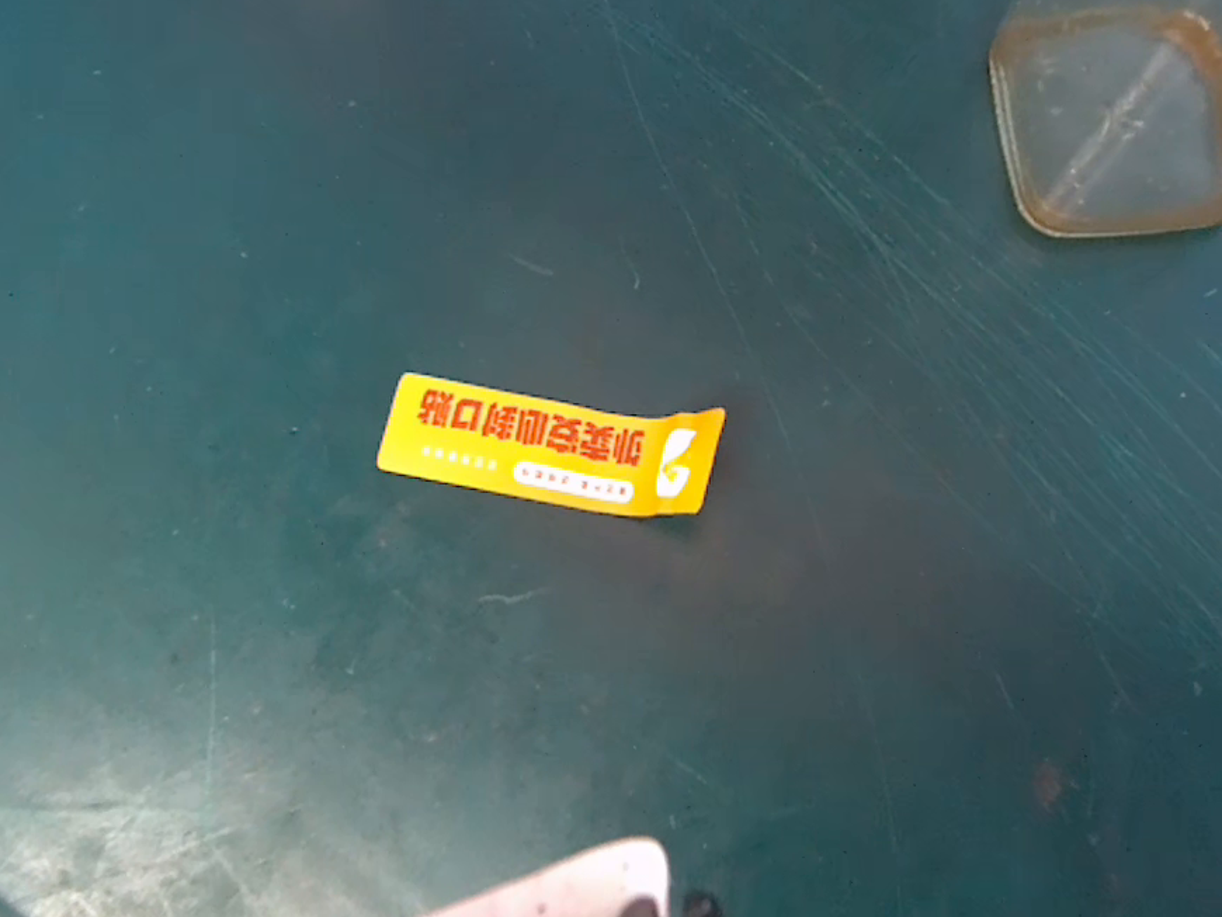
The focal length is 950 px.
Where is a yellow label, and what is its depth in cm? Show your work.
Pixel: (475, 437)
Opposite edges: (386, 429), (710, 467)
Size in pixels = √((710 - 386)² + (467 - 429)²) = 326 px
Real size ≈ 7.3 cm
Distance from the camera = focal length × real size / size in pixels = 950 × 7.3 / 326 = 21.3 cm
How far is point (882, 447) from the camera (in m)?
0.21
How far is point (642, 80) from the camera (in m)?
0.23
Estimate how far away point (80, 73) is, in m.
0.24
